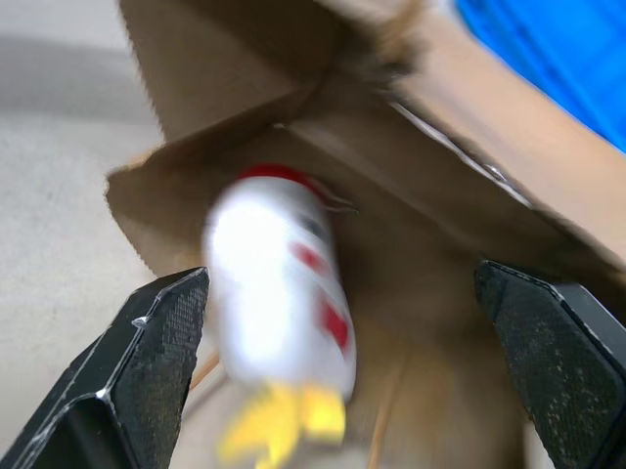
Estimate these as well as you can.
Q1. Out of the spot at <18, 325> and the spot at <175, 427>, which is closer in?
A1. The spot at <175, 427>

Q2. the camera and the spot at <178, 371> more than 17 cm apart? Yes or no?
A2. No

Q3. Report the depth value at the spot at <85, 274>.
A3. 16.7 cm

